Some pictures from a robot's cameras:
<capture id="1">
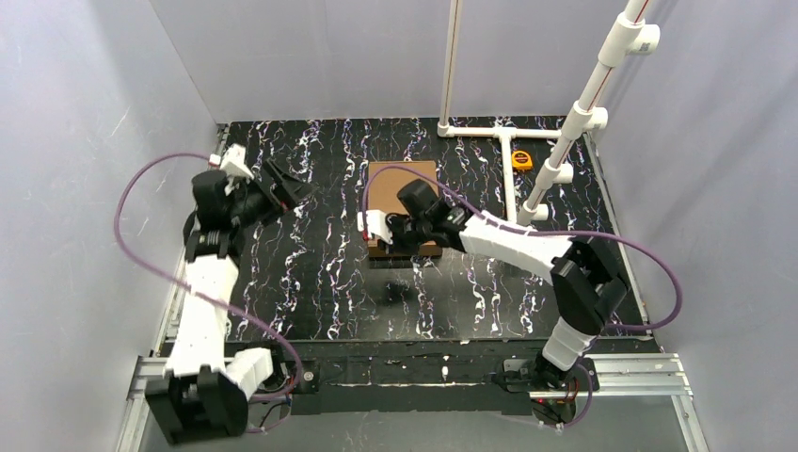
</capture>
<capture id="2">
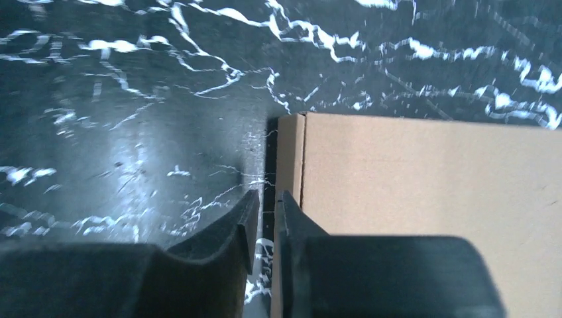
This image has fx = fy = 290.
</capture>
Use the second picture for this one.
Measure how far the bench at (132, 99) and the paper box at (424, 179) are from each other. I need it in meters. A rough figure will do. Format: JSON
{"answer_m": 0.23}
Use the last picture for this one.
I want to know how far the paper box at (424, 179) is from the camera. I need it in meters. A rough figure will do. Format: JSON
{"answer_m": 0.21}
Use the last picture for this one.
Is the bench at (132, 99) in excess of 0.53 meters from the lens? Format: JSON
{"answer": false}
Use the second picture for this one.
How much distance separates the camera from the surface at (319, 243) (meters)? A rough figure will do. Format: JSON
{"answer_m": 0.03}
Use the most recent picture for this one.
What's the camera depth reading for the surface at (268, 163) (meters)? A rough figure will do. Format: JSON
{"answer_m": 0.24}
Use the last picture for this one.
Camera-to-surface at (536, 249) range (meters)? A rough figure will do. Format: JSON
{"answer_m": 0.24}
